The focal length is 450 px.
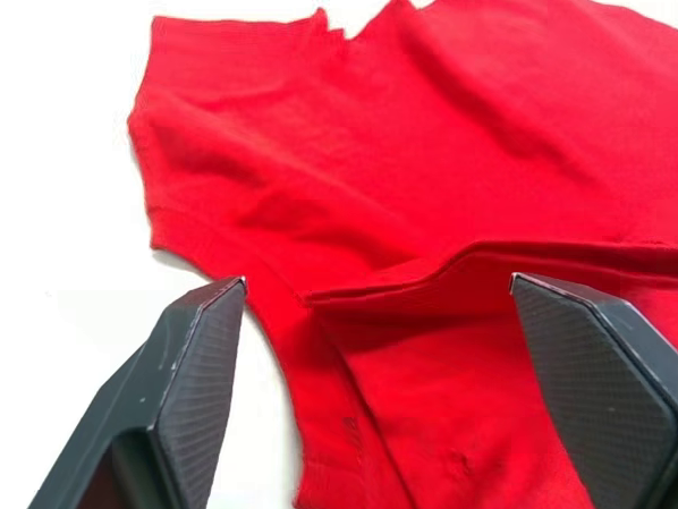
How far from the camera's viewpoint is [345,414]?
145 mm

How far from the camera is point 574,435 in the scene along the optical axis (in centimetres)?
7.7

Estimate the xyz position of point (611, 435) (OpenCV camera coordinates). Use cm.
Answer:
(4.1, 2.8, 6.8)

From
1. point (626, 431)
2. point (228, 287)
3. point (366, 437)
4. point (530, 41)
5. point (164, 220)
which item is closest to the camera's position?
point (626, 431)

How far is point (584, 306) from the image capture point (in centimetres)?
7.5

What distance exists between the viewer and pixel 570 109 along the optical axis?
0.248 m

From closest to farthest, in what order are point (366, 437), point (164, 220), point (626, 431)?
point (626, 431), point (366, 437), point (164, 220)

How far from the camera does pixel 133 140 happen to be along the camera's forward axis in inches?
9.10

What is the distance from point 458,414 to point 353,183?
0.113 meters

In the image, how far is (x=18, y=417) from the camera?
0.467 feet

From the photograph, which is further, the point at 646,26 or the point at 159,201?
the point at 646,26

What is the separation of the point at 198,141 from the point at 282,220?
2.42 inches

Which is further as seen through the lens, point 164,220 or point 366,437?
point 164,220

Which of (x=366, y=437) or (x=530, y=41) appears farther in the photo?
(x=530, y=41)

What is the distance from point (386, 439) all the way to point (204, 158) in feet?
0.479

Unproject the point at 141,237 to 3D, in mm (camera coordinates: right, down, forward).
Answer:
(-87, -7, 194)

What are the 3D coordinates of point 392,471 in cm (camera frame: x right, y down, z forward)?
(1.6, 6.5, 13.5)

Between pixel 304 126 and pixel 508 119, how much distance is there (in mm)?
109

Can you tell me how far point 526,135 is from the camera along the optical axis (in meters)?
0.234

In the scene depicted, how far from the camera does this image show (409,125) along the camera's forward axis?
0.787 feet

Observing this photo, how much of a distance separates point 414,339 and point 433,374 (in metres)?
0.014

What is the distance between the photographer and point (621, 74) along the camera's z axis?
273 millimetres

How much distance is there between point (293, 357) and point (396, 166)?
0.111 m
